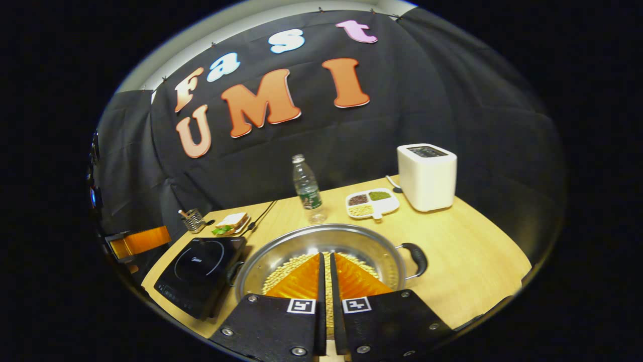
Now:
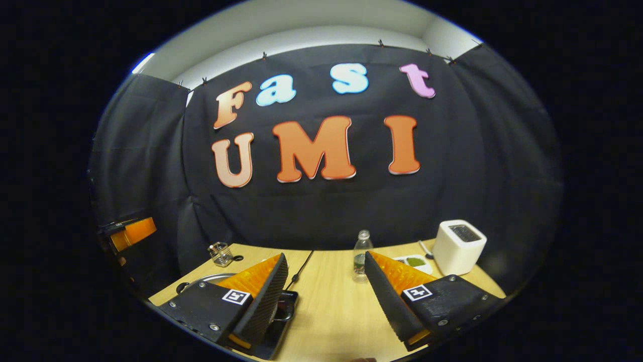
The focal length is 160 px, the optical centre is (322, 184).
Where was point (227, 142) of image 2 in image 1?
[187, 119]
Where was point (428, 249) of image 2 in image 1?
[395, 182]
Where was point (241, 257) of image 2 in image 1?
[213, 221]
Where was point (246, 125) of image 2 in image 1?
[201, 100]
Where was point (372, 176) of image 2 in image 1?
[319, 114]
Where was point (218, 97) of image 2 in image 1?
[176, 87]
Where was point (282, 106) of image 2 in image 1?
[228, 76]
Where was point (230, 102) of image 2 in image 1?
[186, 87]
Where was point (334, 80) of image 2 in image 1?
[273, 45]
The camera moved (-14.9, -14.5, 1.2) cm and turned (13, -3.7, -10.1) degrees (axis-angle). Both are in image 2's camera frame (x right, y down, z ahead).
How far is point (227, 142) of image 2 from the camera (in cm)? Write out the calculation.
Same point in image 1: (187, 119)
Lens distortion: too large to triangulate
Depth by eye ≈ 75.0 cm
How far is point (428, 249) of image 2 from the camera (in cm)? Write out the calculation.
Same point in image 1: (395, 182)
Lens distortion: too large to triangulate
Depth by eye ≈ 52.4 cm
